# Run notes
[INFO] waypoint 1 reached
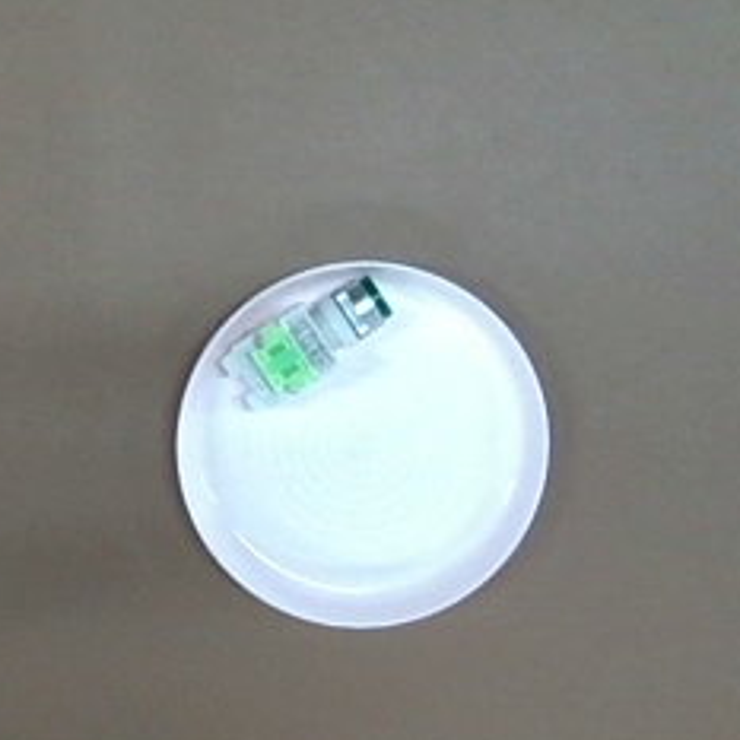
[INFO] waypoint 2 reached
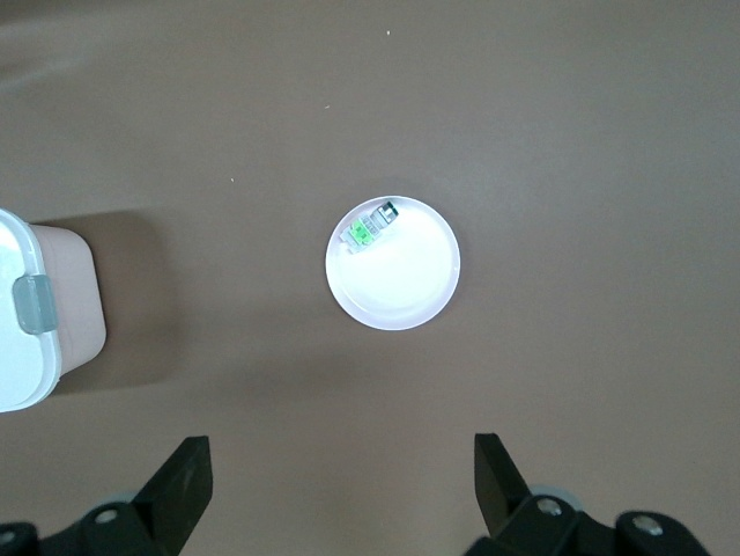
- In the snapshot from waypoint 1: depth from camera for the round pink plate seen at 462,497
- 632mm.
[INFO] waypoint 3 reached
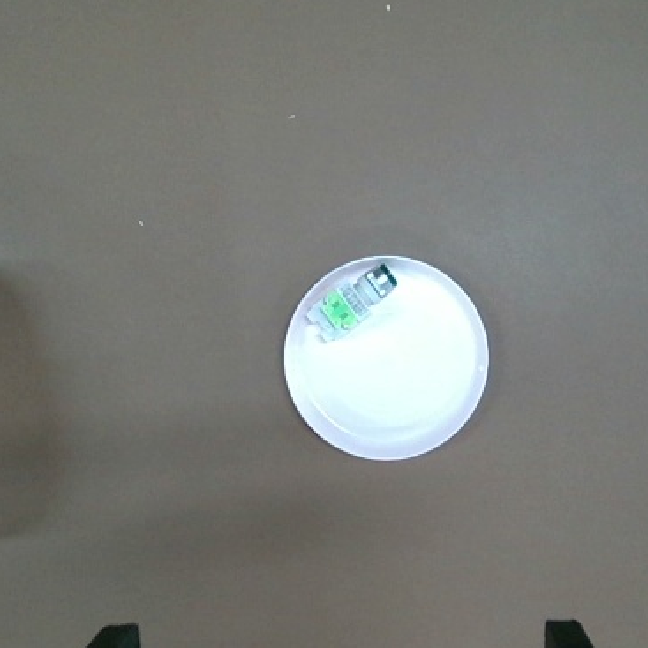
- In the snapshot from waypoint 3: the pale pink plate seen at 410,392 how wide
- 187mm.
